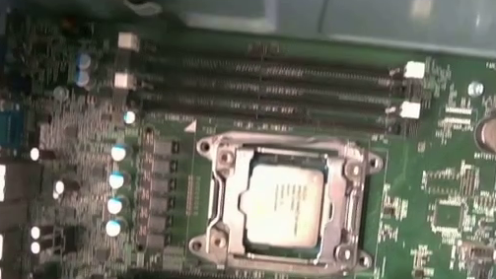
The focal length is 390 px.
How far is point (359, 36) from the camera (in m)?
0.210
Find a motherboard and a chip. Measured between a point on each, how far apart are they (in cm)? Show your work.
Motherboard: at (223, 170), depth: about 21.8 cm
Chip: at (282, 200), depth: about 21.5 cm
Offset across the image: about 3.7 cm
Depth offset = 21.8 - 21.5 = 0.3 cm
Distance = sqrt(offset across the image^2 + depth offset^2) = sqrt(3.7^2 + 0.3^2) = 3.7 cm
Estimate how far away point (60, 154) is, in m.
0.220
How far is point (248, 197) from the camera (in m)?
0.216
